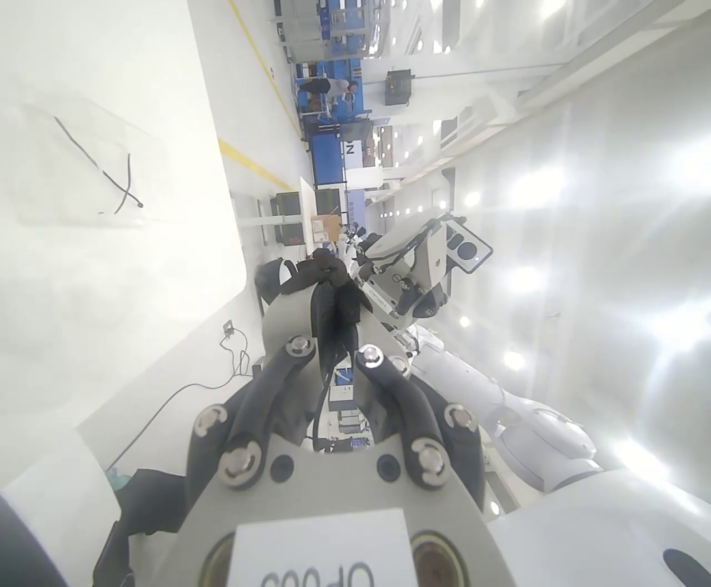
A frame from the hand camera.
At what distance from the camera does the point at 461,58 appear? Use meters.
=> The camera is 4.459 meters from the point at 461,58.
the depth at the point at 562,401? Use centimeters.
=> Maybe 394.4 centimeters.
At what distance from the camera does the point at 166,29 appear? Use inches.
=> 14.6 inches.
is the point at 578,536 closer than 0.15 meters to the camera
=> nope
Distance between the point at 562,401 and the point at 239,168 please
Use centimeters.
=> ~555.0 centimeters
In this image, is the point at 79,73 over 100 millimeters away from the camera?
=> yep
